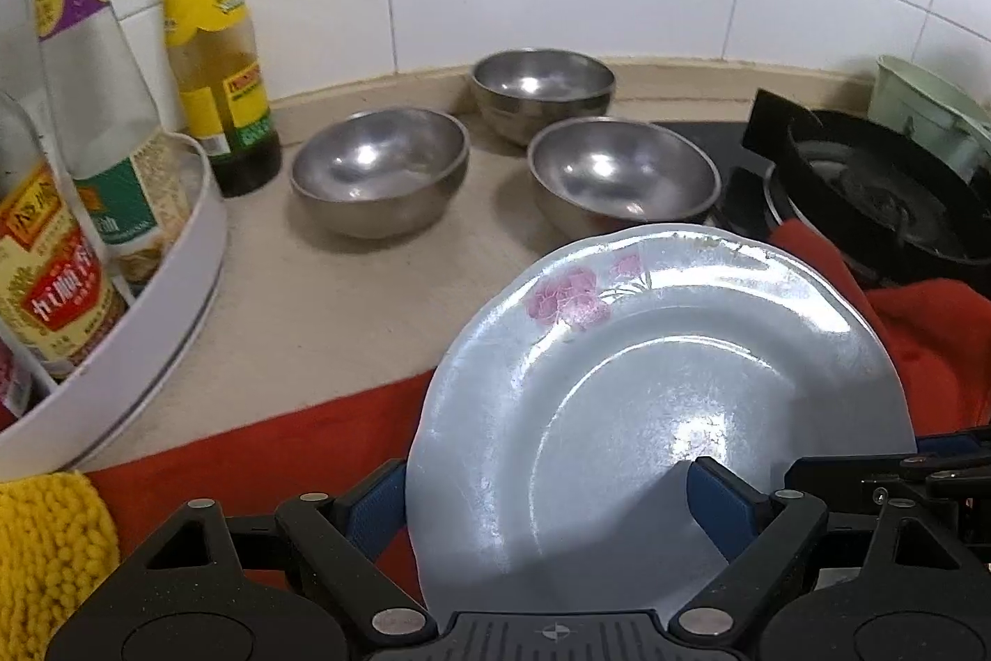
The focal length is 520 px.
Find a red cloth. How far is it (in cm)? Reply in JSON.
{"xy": [941, 336], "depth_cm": 22.9}
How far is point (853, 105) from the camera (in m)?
0.530
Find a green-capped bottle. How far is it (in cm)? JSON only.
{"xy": [216, 50], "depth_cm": 25.3}
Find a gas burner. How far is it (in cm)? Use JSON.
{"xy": [892, 196], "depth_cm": 34.9}
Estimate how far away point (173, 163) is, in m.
0.217
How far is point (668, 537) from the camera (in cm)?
13.6
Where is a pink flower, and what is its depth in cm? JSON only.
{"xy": [570, 299], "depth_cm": 14.8}
